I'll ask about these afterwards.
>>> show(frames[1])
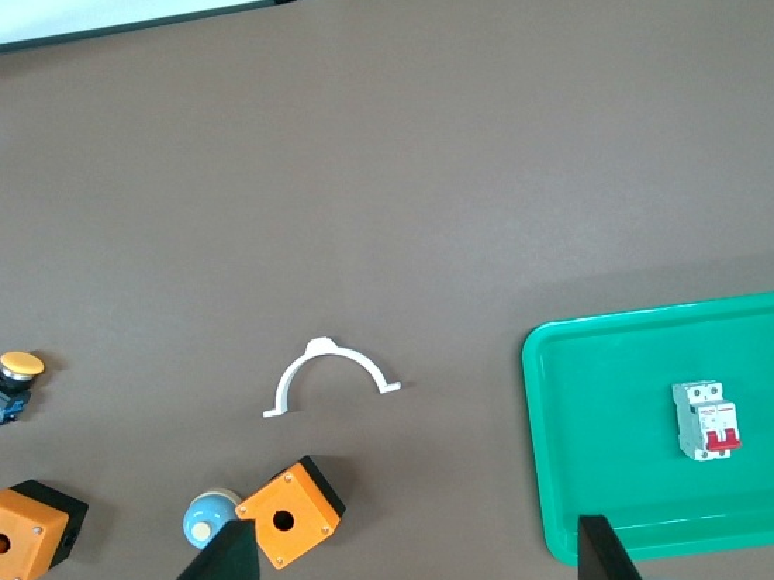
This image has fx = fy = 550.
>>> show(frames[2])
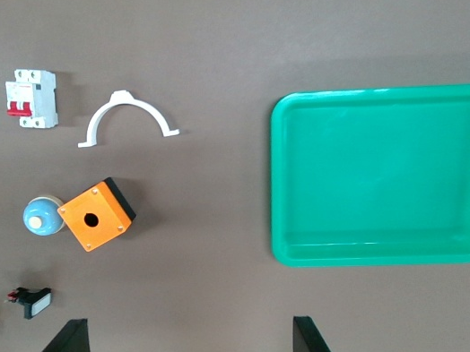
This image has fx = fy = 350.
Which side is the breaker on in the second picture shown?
Left

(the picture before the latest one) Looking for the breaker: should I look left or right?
Right

